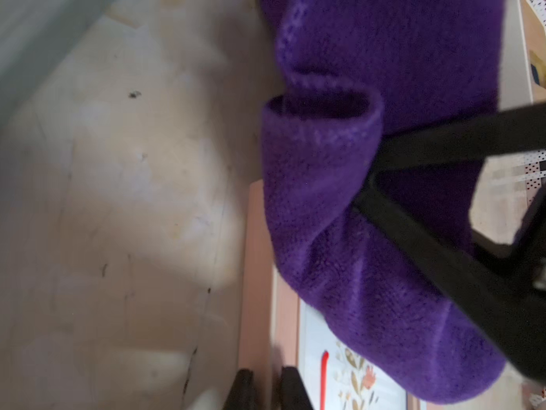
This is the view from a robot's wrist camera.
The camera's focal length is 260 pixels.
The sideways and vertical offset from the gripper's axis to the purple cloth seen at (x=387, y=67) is 3.5cm right and 9.3cm up.
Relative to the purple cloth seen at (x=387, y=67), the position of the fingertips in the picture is lower.
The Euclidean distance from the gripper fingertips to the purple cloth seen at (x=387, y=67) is 10.2cm.
